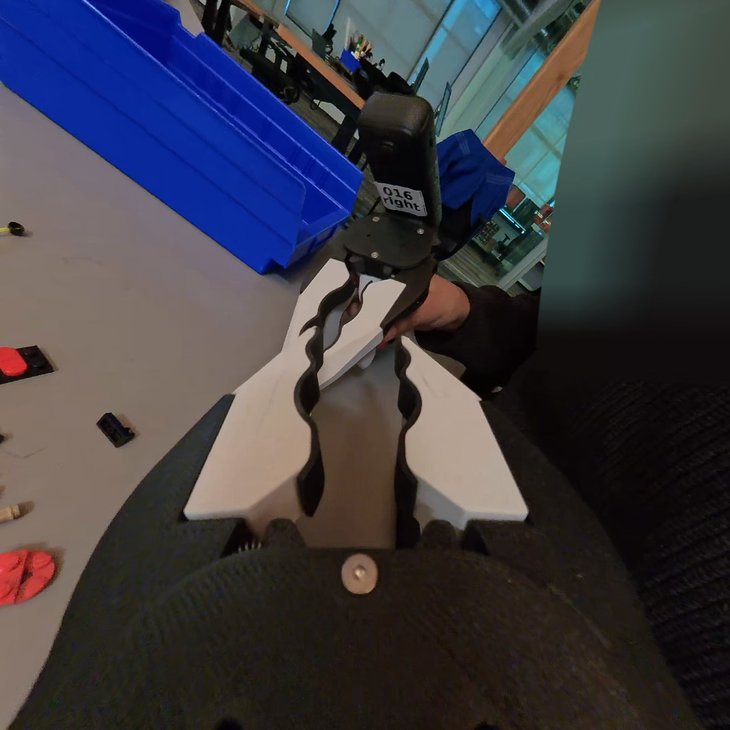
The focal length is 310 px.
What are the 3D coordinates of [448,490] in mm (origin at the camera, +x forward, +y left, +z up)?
(67, -18, -28)

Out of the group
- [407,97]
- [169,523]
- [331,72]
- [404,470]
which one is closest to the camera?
[169,523]

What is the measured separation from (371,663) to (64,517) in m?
0.153

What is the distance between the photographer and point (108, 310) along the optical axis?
0.193 meters

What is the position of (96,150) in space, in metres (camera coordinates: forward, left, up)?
(0.276, 0.242, 0.193)

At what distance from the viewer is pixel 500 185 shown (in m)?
2.154

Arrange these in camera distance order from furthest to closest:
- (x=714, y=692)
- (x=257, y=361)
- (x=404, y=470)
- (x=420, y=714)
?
(x=257, y=361) > (x=714, y=692) > (x=404, y=470) > (x=420, y=714)

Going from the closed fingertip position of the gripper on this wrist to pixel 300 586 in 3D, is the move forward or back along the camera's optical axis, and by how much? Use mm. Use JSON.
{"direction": "back", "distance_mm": 104}

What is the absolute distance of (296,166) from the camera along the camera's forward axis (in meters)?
0.419

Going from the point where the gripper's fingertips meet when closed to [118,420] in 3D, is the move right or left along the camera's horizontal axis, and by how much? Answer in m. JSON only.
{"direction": "left", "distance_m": 0.128}

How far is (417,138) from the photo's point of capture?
175mm

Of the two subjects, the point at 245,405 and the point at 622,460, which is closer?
the point at 245,405

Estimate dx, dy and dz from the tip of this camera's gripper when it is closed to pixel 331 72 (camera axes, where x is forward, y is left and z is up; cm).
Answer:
(104.3, 13.0, 112.8)

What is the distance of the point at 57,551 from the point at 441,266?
4022mm

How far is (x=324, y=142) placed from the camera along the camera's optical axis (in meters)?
0.399

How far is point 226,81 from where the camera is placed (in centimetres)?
38.4

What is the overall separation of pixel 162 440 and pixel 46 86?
1.061ft

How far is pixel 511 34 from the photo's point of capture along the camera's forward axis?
4666 millimetres

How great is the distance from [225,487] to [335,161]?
45.3 cm

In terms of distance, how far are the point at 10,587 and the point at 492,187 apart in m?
2.647

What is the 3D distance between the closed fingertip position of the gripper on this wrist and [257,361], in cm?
12.1

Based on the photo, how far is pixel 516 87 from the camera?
472.9cm

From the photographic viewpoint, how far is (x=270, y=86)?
272.3 centimetres

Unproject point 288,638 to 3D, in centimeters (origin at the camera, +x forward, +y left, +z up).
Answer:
(4.3, 1.1, -3.9)

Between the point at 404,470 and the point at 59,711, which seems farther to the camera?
the point at 404,470

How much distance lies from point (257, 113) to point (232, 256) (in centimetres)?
23.4

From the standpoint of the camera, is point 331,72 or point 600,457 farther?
point 331,72
